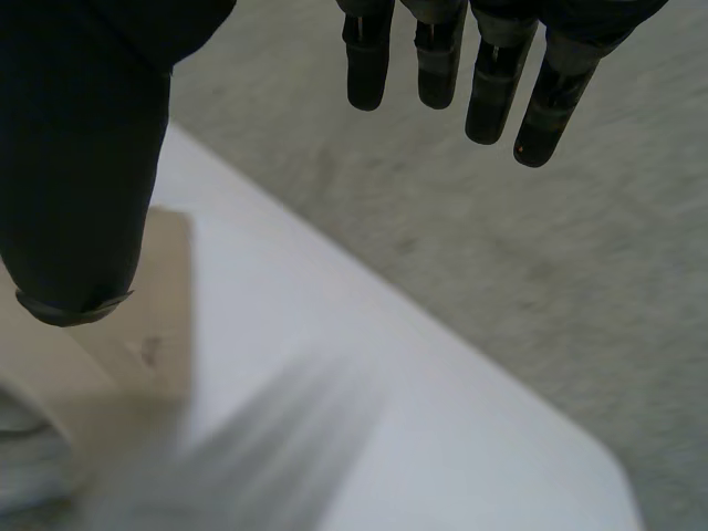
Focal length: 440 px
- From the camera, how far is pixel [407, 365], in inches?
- 20.9 in, roughly.
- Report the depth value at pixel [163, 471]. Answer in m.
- Looks like 0.271 m.
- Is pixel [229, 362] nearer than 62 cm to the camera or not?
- yes
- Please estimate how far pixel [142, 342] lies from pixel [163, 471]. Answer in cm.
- Around 11.1 cm.
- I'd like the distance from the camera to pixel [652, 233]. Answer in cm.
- Depth: 56.8 cm.
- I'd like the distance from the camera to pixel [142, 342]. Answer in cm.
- Its depth is about 34.5 cm.
